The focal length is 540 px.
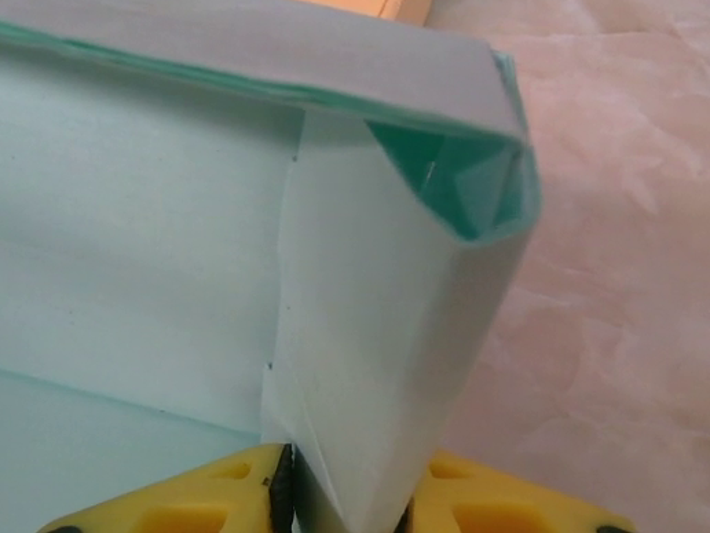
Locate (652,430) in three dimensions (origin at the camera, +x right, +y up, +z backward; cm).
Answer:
(8.3, -4.6, -15.2)

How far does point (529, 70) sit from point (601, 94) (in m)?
0.030

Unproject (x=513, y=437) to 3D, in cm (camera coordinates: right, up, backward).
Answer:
(4.4, -4.7, -15.1)

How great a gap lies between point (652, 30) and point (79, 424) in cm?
26.1

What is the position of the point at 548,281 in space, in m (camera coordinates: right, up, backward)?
(0.062, -0.005, -0.174)

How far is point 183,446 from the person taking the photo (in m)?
0.141

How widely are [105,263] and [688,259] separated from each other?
0.174 meters

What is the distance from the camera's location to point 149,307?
116 mm

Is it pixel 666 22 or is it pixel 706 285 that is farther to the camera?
pixel 666 22

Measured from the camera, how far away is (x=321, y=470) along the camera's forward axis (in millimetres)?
83

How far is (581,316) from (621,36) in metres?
0.134

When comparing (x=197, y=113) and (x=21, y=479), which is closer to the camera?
(x=197, y=113)

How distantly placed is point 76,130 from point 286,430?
0.207 feet

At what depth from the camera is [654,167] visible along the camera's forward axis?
7.71 inches

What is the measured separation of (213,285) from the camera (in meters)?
0.109

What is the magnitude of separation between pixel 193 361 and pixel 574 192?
0.140m

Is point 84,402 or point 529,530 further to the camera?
point 84,402

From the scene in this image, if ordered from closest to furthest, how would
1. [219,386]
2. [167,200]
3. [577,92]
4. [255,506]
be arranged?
1. [255,506]
2. [167,200]
3. [219,386]
4. [577,92]

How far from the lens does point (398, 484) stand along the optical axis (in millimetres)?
69

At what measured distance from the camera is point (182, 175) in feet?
0.304

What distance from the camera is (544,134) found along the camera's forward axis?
0.669ft

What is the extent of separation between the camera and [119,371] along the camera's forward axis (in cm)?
13.5

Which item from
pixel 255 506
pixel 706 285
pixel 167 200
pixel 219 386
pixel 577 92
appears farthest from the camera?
pixel 577 92
